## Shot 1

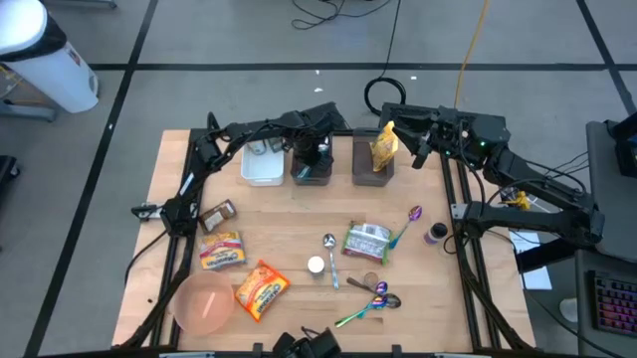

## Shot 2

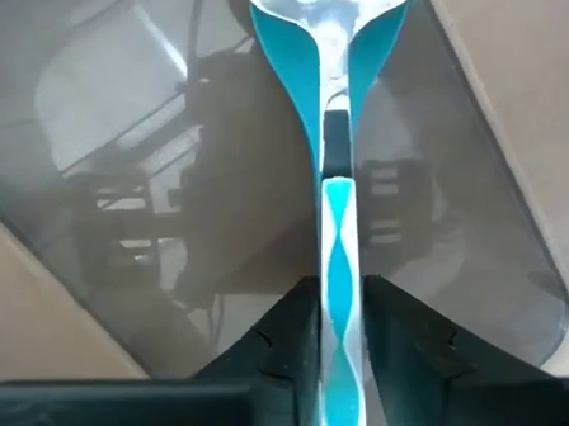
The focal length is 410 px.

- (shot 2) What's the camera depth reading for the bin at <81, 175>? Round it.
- 11 cm
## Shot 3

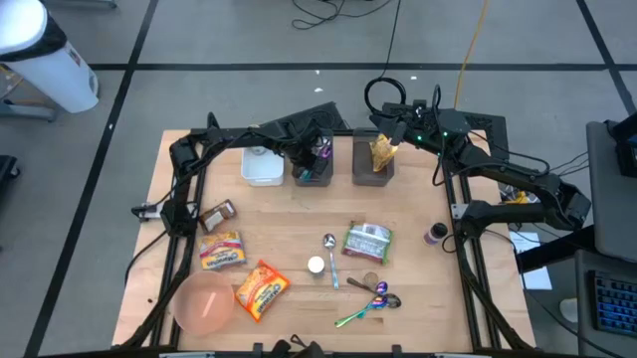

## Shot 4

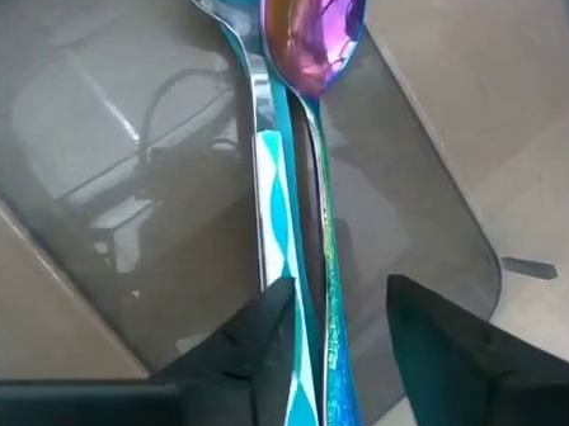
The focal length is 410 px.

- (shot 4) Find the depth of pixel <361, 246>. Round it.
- 14 cm
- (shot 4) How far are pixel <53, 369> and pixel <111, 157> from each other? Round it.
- 6 cm
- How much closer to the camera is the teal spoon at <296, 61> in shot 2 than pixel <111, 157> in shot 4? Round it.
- 3 cm
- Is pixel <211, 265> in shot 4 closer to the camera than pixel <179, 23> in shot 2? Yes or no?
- no
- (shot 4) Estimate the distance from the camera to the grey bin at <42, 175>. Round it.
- 12 cm
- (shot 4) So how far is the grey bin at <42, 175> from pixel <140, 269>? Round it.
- 4 cm
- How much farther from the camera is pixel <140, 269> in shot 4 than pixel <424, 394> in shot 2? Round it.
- 6 cm
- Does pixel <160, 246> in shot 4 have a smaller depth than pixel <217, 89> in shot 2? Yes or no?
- no
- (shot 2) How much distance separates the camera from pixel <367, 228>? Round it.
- 12 cm
